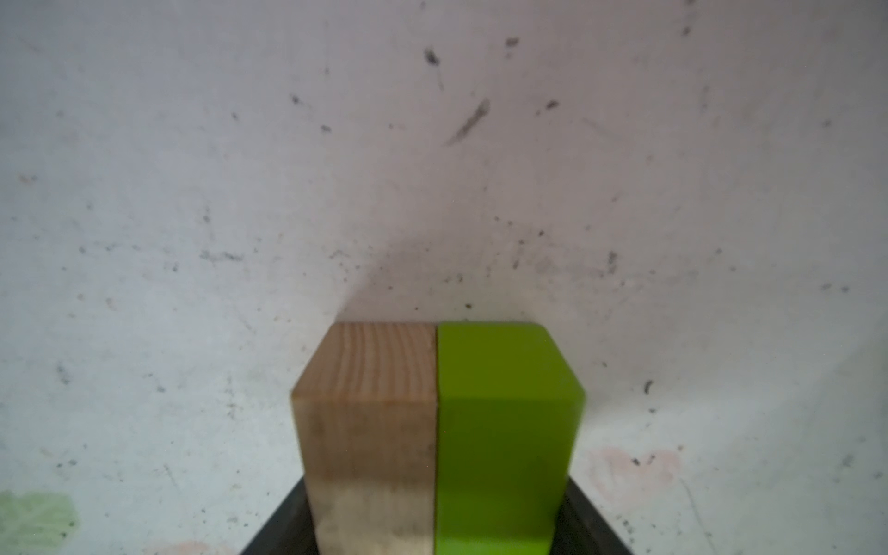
Relative to my fingertips, how far to the side is the tan block at (371,408)?
=> 12 mm to the left.
Alignment to the green block at (504,408), two components please: lateral and vertical.
=> 14 mm to the right, then 41 mm up.
For this image, determine the depth of the tan block at (371,408).
=> 61 mm.
Homework: in the wrist camera image, how far above or below the gripper axis is the tan block at (371,408)?
=> 41 mm up.
